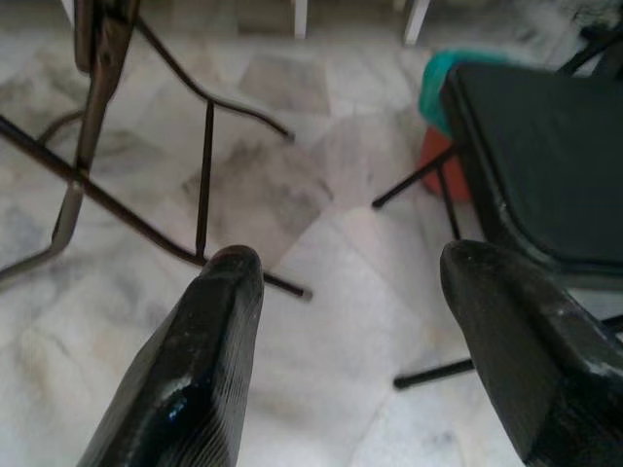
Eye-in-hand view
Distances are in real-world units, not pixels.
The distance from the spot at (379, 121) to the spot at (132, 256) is 0.74 m.
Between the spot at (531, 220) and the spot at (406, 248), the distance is 0.46 m.
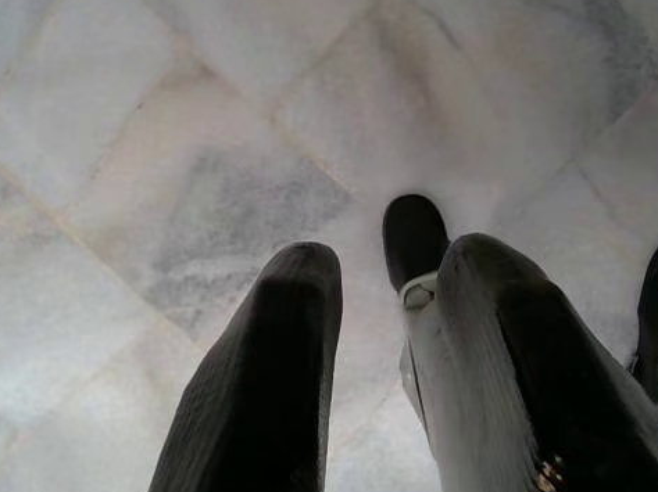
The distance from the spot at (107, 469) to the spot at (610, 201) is 0.68 m.
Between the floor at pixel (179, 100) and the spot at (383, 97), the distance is 0.24 m.
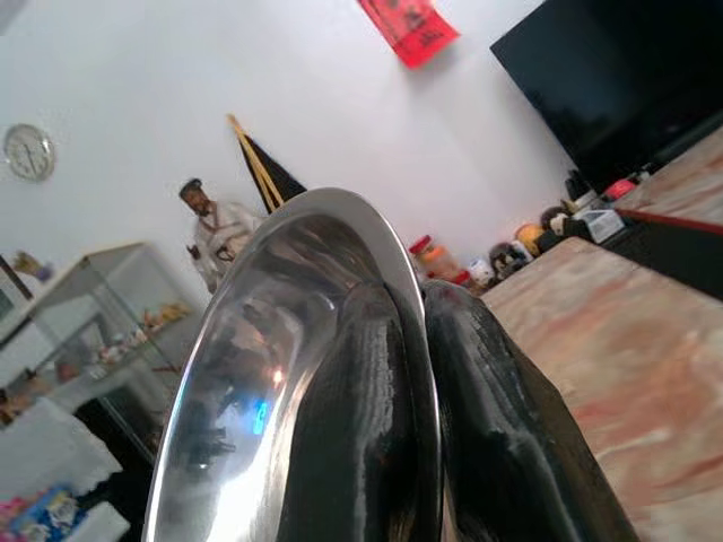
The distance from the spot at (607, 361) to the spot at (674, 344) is 0.07 m.
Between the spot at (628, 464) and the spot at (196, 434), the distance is 0.32 m.
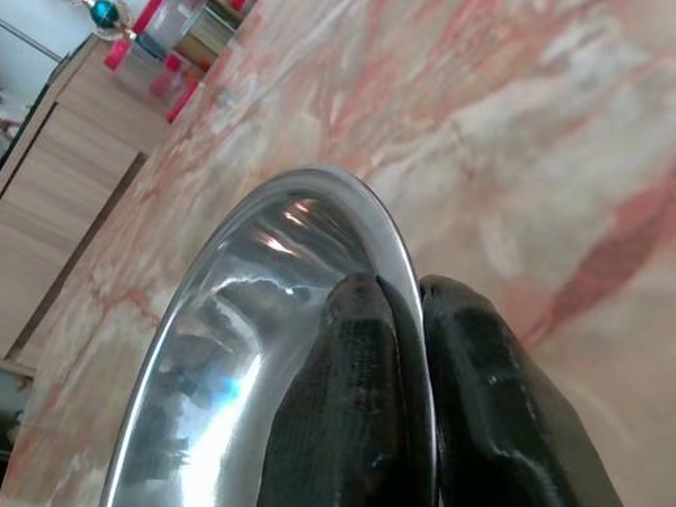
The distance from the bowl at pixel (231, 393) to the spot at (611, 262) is 0.13 m.
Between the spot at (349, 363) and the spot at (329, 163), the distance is 0.25 m.
